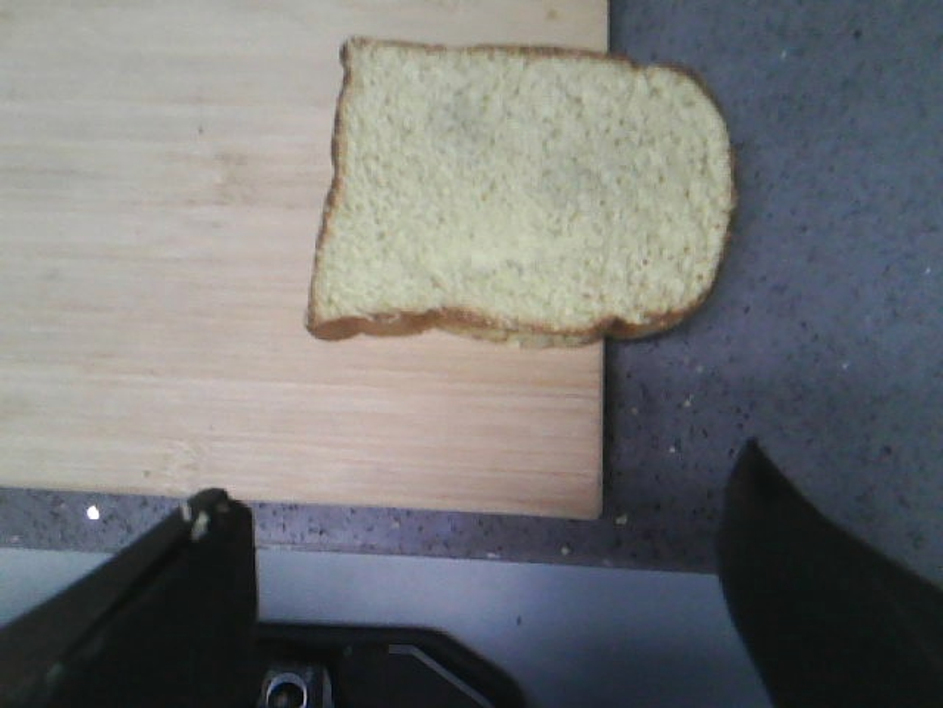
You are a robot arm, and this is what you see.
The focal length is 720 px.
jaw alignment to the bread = 0.7 inches right, 1.1 inches up
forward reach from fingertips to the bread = 6.1 inches
